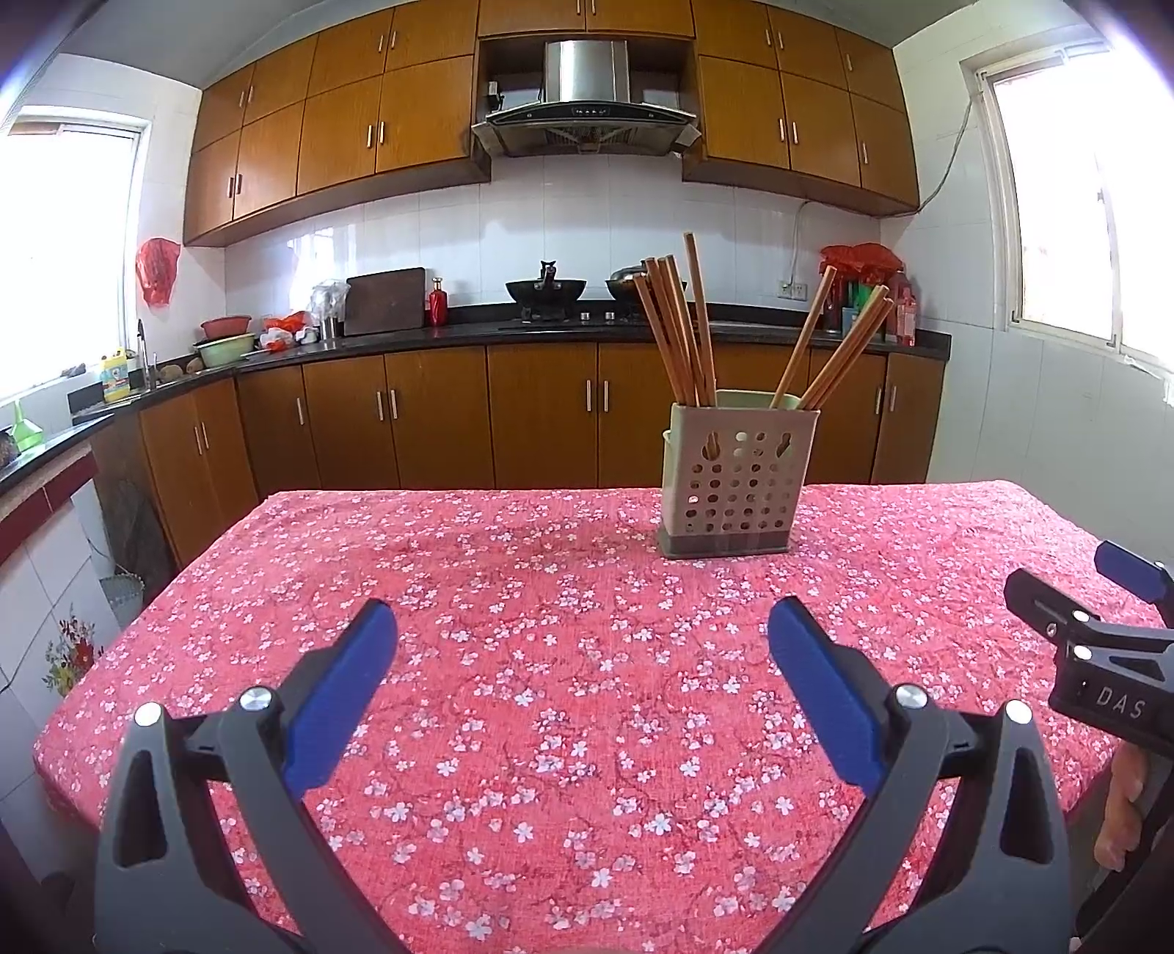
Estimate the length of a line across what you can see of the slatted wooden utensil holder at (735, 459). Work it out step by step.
Real size ≈ 15.7 cm
Opposite edges: (733, 555), (743, 391)
Apparent size = √((743 − 733)² + (555 − 391)²) = 164 px
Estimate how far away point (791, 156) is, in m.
1.385
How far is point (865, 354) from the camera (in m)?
1.499
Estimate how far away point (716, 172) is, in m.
1.586
